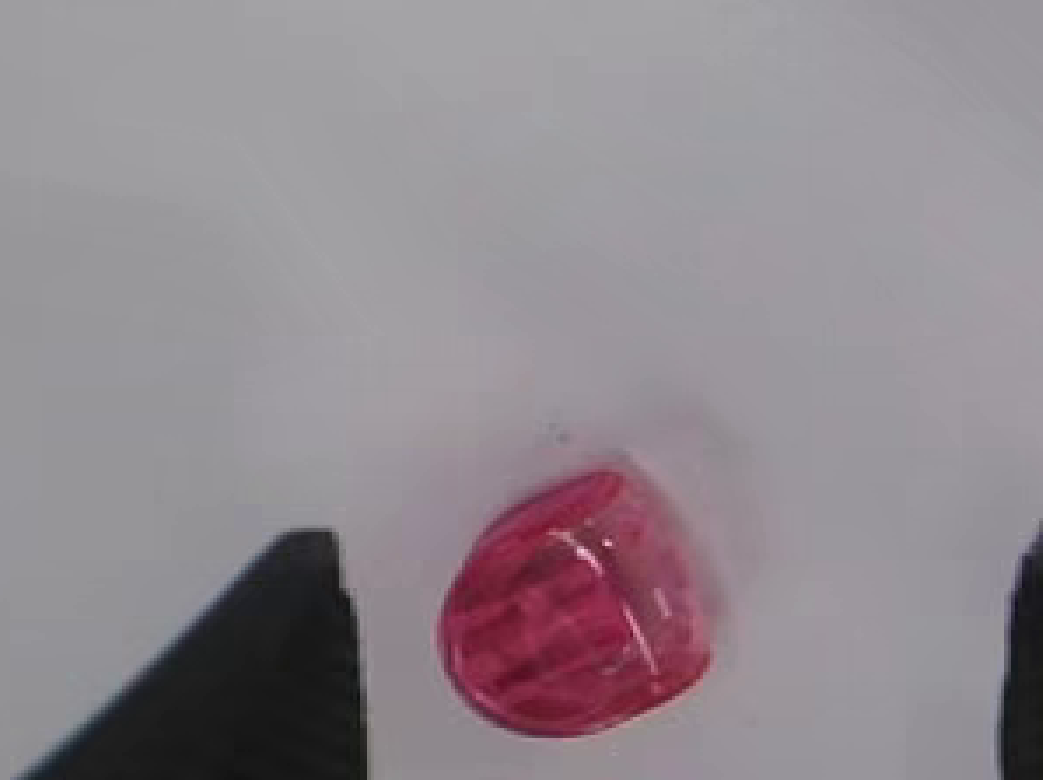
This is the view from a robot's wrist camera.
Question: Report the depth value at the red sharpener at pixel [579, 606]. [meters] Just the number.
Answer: 0.276

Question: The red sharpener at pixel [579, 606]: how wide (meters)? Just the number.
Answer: 0.044

